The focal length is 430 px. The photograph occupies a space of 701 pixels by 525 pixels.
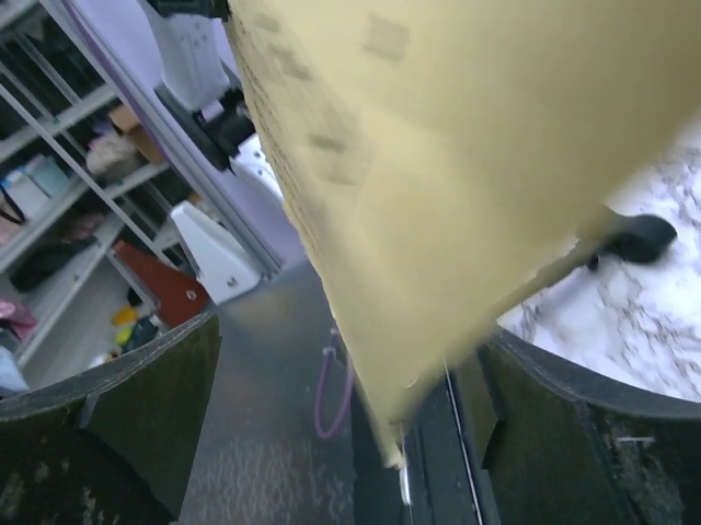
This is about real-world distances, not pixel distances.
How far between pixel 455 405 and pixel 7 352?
190.4 centimetres

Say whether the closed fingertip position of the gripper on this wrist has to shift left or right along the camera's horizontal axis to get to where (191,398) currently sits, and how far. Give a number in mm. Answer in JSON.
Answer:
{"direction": "left", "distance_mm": 41}

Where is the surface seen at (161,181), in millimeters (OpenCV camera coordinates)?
(-1179, -520, 2618)

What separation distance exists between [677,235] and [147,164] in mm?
2286

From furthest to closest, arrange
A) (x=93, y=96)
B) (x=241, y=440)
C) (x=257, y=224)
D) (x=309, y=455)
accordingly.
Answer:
(x=93, y=96), (x=257, y=224), (x=241, y=440), (x=309, y=455)

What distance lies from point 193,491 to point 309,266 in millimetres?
417

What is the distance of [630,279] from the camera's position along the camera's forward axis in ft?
1.59

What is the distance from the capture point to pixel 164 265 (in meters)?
0.86

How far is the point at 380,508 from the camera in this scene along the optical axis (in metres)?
0.43

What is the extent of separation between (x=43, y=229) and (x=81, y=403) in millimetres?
2558

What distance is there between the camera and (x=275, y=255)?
2.809 feet

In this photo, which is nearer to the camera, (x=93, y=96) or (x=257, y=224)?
(x=257, y=224)

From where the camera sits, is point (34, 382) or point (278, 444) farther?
point (34, 382)

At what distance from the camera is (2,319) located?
1745mm

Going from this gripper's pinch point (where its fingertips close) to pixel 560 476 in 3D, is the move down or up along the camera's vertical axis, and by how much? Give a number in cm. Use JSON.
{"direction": "down", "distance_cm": 1.8}

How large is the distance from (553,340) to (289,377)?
36.1cm

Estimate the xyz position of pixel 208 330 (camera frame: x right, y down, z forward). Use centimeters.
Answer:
(-4.7, 2.1, 13.9)

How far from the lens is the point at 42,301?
7.062 feet

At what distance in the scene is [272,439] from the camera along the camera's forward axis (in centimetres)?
56.0

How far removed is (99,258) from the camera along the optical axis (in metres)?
2.31

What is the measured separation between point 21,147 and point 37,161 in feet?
0.30

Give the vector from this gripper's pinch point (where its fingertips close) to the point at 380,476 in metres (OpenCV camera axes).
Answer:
(0.034, 0.206, 0.307)

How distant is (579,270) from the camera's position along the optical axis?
0.53m

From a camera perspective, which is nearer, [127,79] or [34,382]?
[127,79]

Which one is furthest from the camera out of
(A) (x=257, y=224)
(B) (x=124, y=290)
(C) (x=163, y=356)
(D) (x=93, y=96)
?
(B) (x=124, y=290)

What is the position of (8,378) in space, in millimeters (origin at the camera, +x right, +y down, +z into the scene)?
(-1327, 435, 1628)

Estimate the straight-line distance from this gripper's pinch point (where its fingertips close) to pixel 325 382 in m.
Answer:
0.46
